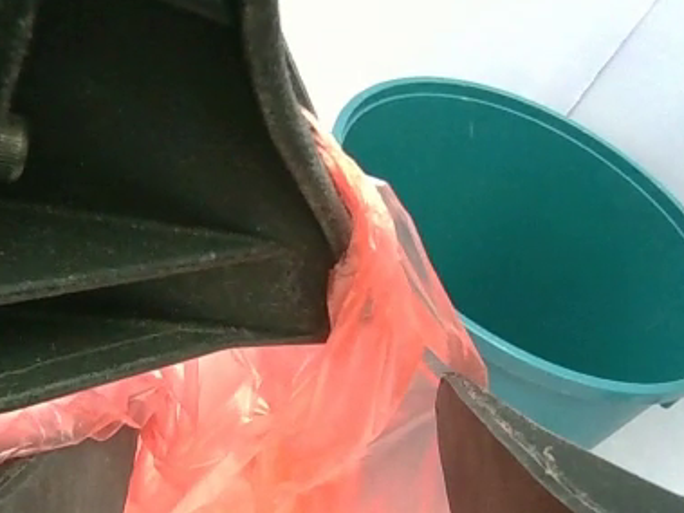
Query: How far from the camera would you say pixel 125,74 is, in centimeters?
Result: approx. 6.6 centimeters
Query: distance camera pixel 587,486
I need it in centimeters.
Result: approx. 8.8 centimeters
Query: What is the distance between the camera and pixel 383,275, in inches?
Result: approx. 4.4 inches
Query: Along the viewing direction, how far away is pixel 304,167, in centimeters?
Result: approx. 8.1 centimeters
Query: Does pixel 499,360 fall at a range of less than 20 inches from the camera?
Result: yep
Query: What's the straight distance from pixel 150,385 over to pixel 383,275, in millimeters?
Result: approx. 49 millimeters
